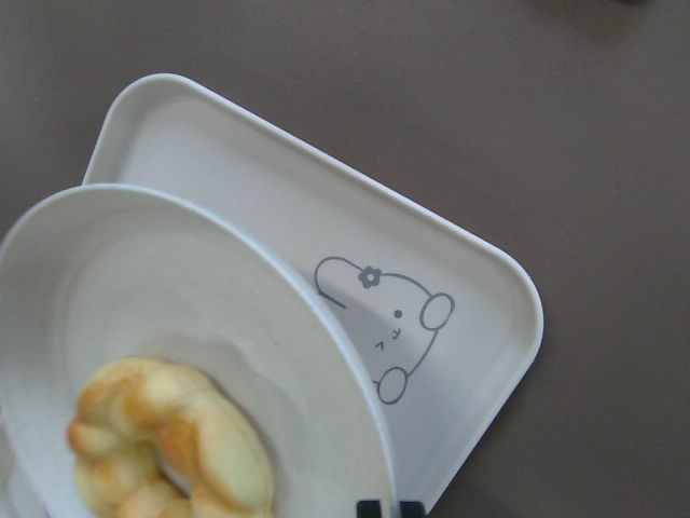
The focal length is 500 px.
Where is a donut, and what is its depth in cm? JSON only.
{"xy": [164, 447], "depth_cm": 19.0}
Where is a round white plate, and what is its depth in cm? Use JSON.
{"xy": [115, 270], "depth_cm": 20.6}
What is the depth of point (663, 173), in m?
0.190
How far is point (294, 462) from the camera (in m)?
0.195
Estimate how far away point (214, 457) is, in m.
0.183
